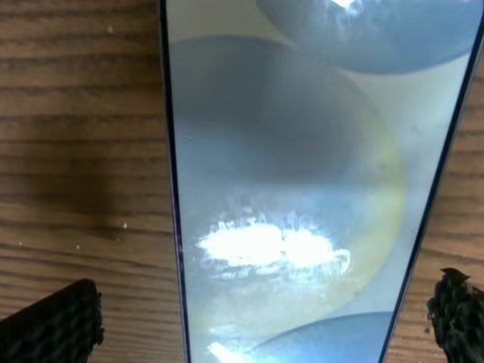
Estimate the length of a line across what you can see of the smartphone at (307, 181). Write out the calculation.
Real size ≈ 7.6 cm
Endpoints: (171, 181), (438, 181)
Size in pixels = 438 - 171 = 267 px
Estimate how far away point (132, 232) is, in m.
0.109
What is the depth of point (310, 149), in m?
0.089
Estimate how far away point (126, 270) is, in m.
0.116
